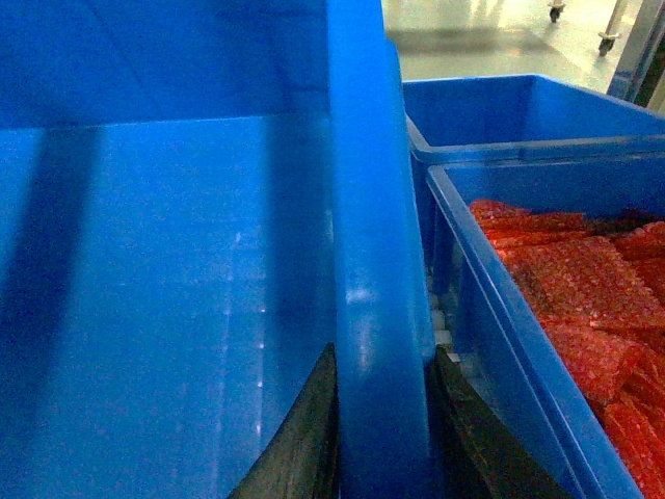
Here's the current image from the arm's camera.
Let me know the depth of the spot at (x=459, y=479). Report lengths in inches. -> ~2.8 inches.
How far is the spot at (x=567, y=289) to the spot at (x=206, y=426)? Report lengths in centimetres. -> ~33.6 centimetres.
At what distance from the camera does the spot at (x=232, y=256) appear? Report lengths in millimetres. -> ~260 millimetres.
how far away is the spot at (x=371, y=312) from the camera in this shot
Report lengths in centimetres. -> ~8.0 centimetres.
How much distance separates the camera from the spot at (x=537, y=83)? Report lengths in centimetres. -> ~85.6 centimetres.
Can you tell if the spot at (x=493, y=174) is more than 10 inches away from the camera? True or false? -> True.
